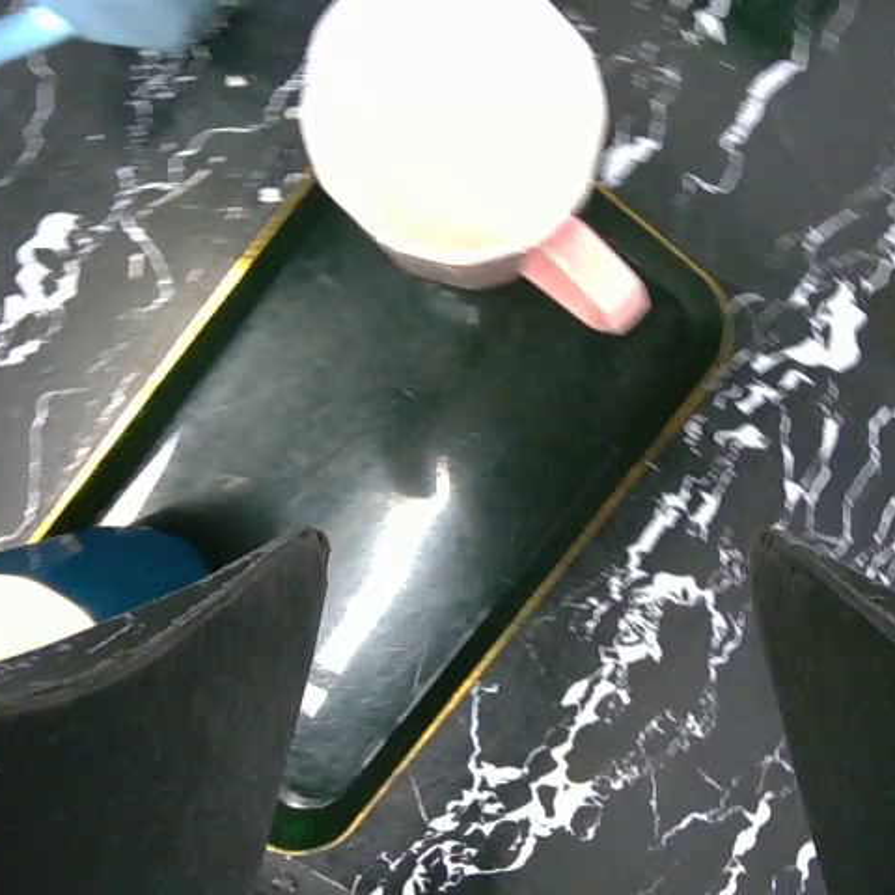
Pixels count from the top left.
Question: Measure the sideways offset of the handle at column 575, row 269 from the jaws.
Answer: 1.1 cm to the right

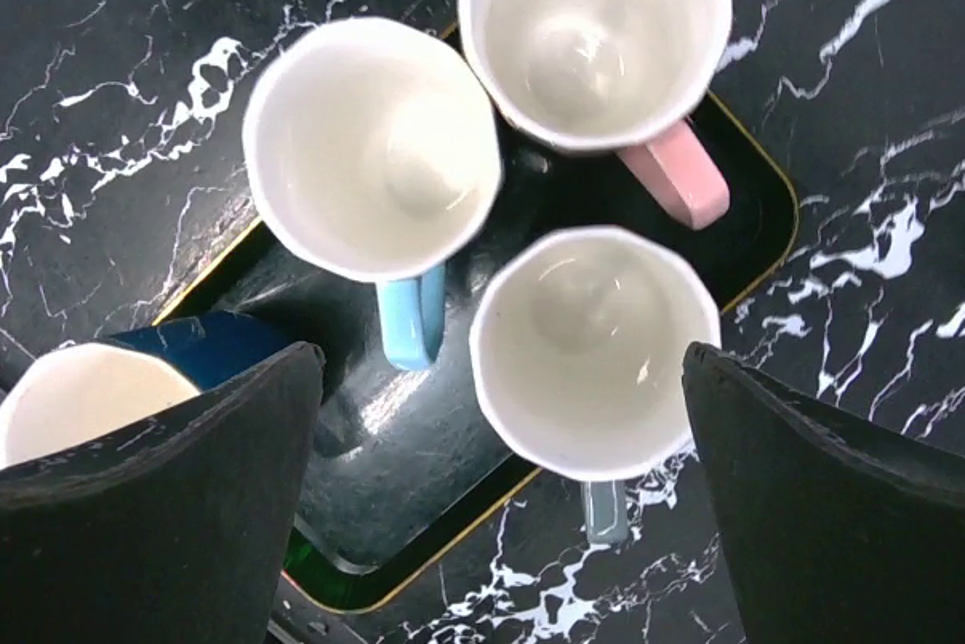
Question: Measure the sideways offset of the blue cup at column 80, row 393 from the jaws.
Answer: 15.1 cm to the left

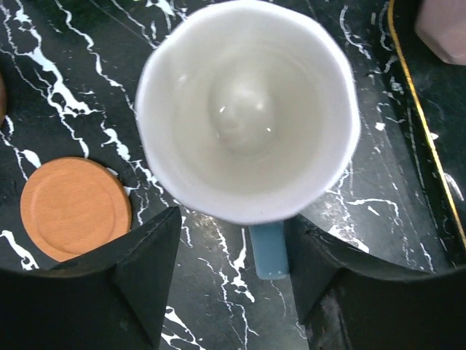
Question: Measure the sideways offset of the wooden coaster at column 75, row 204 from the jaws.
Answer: 12.6 cm to the left

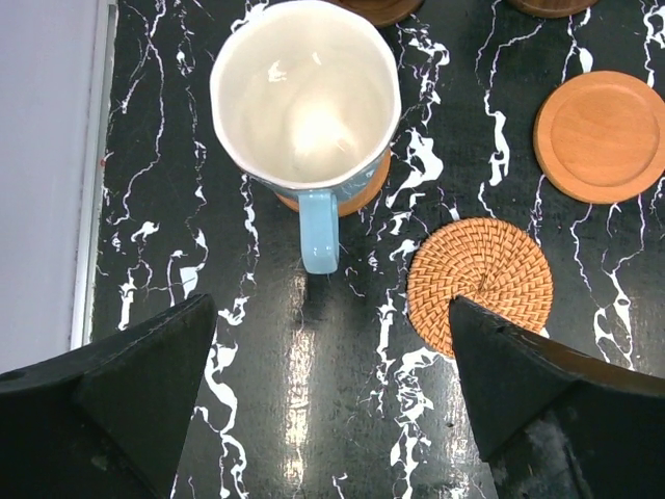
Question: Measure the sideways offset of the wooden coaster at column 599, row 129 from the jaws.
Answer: 18.1 cm to the right

